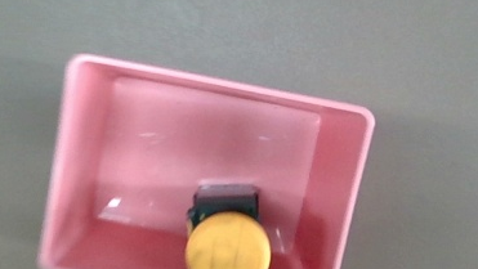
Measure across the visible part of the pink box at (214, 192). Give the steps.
Real size ≈ 14.1 cm
Edges: (55, 162), (350, 219)
Size in the image = sqrt((350 - 55)^2 + (219 - 162)^2) = 300 px
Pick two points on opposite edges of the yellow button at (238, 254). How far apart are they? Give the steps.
Real size ≈ 3.9 cm
Edges: (186, 254), (269, 254)
Size in the image = 269 - 186 = 83 px
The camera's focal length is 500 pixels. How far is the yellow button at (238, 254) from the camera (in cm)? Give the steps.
Depth = focal length * real size / size in the image = 500 * 3.9 / 83 = 23.5 cm
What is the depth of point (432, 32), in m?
0.292
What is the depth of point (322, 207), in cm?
26.9
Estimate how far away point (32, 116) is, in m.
0.303
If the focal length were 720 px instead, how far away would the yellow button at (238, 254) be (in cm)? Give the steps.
Depth = focal length * real size / size in the image = 720 * 3.9 / 83 = 33.8 cm
